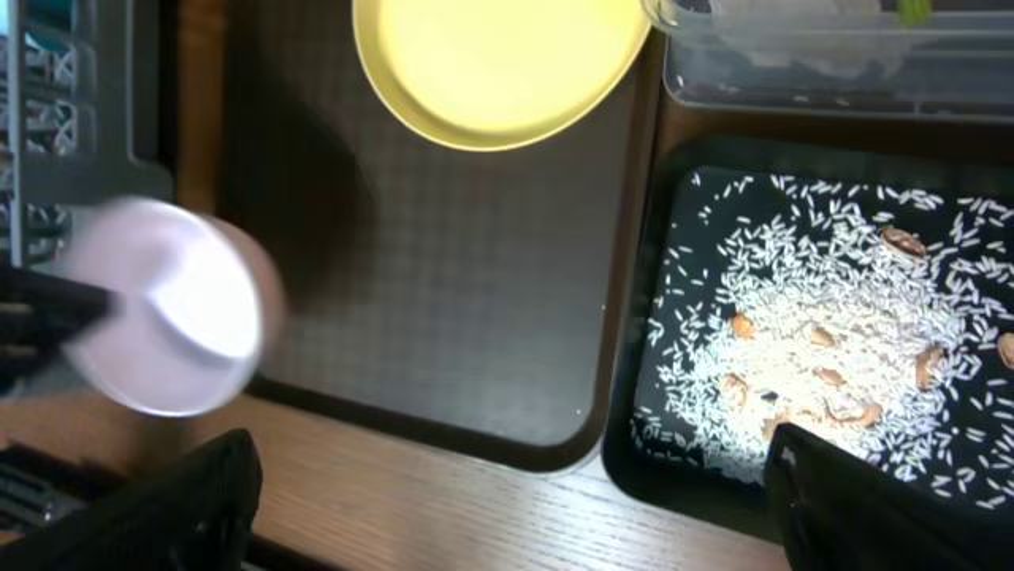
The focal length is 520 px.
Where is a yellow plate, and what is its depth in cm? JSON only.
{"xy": [491, 70], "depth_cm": 30.9}
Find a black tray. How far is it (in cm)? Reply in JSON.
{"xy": [452, 252], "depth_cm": 32.7}
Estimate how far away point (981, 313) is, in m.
0.239
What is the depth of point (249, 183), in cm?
37.9
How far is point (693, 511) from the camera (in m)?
0.270
